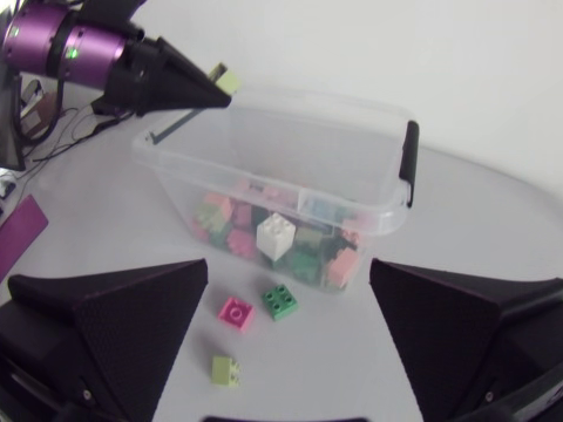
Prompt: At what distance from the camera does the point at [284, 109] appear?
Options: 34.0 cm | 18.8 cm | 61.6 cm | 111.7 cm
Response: 34.0 cm

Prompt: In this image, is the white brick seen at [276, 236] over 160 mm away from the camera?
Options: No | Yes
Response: Yes

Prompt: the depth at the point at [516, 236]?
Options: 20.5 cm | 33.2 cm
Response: 33.2 cm

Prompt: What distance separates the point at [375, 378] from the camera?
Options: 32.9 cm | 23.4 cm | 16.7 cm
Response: 23.4 cm

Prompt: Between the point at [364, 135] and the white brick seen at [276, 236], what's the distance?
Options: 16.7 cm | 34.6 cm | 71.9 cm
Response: 16.7 cm

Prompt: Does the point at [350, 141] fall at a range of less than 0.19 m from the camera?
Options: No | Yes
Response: No

